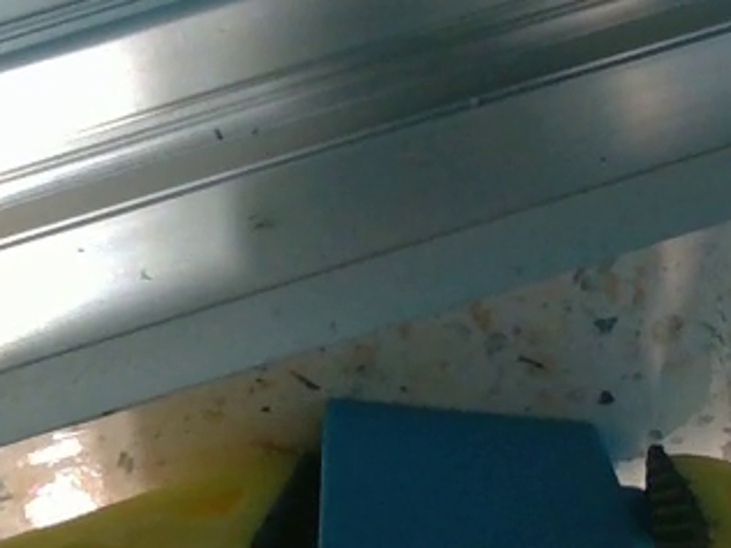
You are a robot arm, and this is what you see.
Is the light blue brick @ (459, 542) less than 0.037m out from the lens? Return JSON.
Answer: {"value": false}
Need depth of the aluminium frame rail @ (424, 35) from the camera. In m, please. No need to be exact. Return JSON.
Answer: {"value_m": 0.08}
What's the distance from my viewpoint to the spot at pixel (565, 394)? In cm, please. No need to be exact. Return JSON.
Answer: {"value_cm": 9}
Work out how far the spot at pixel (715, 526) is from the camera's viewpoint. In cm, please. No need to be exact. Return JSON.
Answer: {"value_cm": 7}
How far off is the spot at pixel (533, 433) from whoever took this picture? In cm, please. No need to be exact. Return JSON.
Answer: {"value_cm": 9}
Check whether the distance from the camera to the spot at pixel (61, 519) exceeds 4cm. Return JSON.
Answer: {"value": true}
